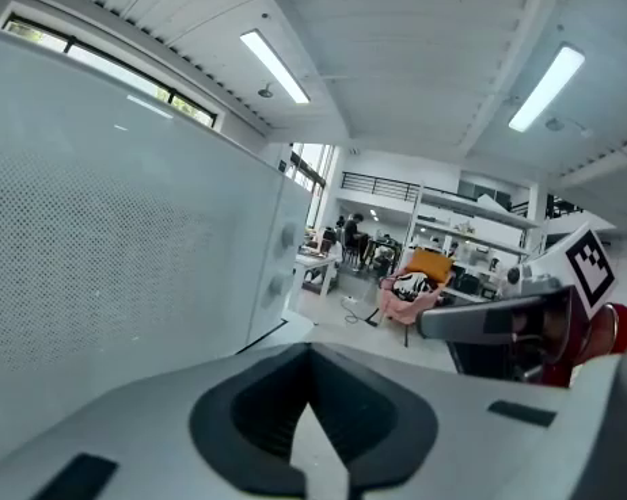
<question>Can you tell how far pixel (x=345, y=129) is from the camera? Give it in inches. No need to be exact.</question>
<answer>115 in, roughly.</answer>
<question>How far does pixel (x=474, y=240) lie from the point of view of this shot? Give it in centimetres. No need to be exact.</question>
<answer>Roughly 230 cm from the viewpoint.</answer>
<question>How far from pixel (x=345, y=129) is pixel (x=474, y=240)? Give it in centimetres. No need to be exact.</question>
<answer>Around 247 cm.</answer>
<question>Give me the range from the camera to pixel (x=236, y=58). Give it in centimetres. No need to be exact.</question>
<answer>The camera is 187 cm from pixel (x=236, y=58).</answer>
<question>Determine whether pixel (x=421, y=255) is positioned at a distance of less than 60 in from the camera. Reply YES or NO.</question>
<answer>NO</answer>
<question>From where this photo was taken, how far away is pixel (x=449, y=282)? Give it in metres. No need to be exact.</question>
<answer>I'd say 2.57 m.</answer>
